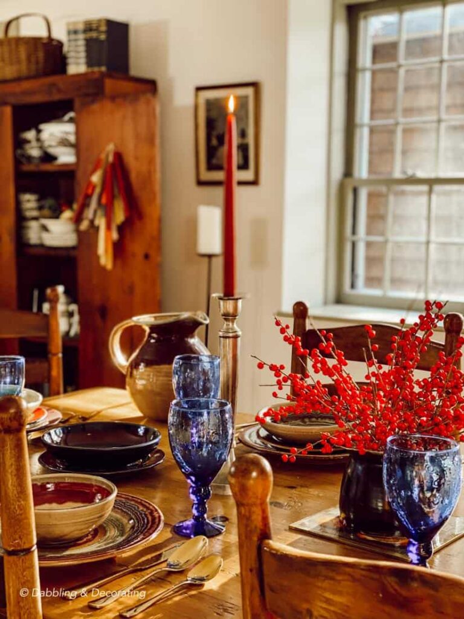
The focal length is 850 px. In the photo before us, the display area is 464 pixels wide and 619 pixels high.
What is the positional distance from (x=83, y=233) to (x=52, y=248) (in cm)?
31

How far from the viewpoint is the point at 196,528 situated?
118cm

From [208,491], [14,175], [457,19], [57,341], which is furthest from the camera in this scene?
[14,175]

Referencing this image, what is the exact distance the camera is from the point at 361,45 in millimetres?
3463

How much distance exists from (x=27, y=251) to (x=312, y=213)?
4.33 ft

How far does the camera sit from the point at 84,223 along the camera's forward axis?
3.46m

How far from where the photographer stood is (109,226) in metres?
3.35

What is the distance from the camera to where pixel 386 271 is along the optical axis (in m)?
3.48

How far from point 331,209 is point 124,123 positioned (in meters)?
0.91

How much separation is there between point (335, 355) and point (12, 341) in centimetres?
282

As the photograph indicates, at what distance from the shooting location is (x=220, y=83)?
343cm

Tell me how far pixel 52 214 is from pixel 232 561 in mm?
2952

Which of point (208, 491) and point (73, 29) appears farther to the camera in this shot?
point (73, 29)

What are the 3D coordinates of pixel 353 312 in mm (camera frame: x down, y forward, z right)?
(13, 3324, 476)

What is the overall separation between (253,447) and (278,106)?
2.05m

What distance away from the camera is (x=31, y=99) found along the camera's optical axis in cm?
368

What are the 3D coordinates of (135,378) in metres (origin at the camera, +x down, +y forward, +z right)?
(0.14, 1.75, -0.20)

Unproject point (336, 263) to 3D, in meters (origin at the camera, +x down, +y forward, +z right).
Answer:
(-0.19, 3.59, 0.44)

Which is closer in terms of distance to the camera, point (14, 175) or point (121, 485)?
point (121, 485)

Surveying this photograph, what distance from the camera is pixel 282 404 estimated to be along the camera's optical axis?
5.85 feet

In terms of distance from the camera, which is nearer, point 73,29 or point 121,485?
point 121,485

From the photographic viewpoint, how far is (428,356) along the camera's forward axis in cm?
181

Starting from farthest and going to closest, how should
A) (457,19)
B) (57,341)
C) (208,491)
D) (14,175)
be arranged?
1. (14,175)
2. (457,19)
3. (57,341)
4. (208,491)
